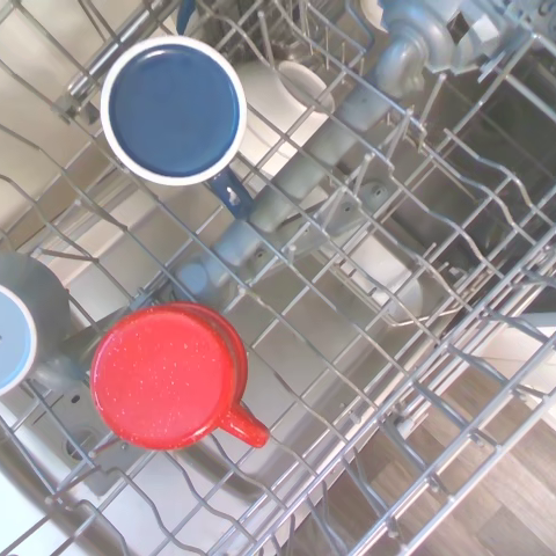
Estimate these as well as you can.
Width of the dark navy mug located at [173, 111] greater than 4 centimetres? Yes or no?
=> yes
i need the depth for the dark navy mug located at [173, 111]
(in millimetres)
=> Depth: 413 millimetres.
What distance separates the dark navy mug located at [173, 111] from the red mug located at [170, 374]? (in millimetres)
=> That's roughly 155 millimetres.
